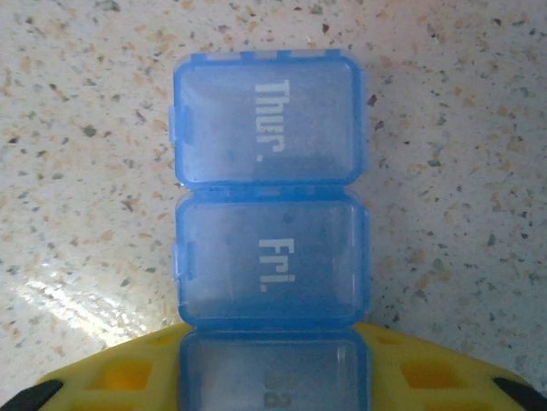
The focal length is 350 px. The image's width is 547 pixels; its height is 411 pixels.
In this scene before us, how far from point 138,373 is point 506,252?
3.81 inches

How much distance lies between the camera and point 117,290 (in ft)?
0.327

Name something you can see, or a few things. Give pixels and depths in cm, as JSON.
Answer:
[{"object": "speckled table", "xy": [70, 126], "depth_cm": 10.1}, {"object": "pill box", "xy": [270, 234], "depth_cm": 7.1}]

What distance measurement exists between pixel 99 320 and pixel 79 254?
0.065 feet

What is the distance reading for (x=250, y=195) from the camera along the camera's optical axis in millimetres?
72

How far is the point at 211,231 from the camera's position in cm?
7.1

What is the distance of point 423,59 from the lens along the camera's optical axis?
0.321 feet

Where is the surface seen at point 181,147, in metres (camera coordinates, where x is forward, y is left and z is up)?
(0.072, 0.019, 0.012)

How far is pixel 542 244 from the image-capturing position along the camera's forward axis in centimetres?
9.6

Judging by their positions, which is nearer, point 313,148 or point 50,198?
point 313,148

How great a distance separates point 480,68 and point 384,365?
0.271 ft

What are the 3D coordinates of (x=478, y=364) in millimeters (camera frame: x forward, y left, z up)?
(68, -40, -31)

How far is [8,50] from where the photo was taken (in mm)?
102

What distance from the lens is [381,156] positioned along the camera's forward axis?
0.321 ft

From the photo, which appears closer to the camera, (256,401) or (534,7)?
(256,401)

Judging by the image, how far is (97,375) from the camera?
6.8 cm

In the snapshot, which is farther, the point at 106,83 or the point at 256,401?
the point at 106,83

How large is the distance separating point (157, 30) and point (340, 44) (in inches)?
2.06
